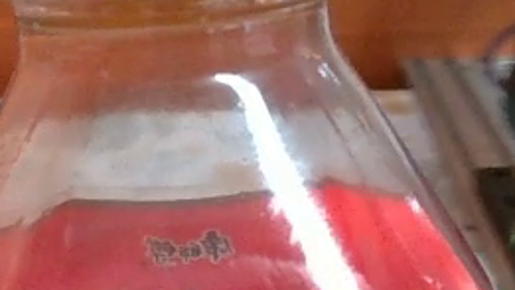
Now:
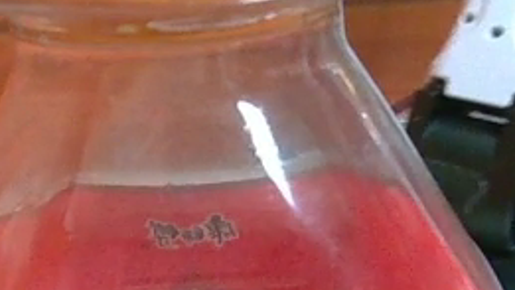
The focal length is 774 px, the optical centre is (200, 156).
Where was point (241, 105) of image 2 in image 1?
moved
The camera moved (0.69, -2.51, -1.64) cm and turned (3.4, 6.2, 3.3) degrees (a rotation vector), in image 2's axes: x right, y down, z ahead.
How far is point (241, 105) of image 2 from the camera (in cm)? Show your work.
Same point in image 1: it moved, so can't triangulate
Depth by eye ≈ 6.8 cm
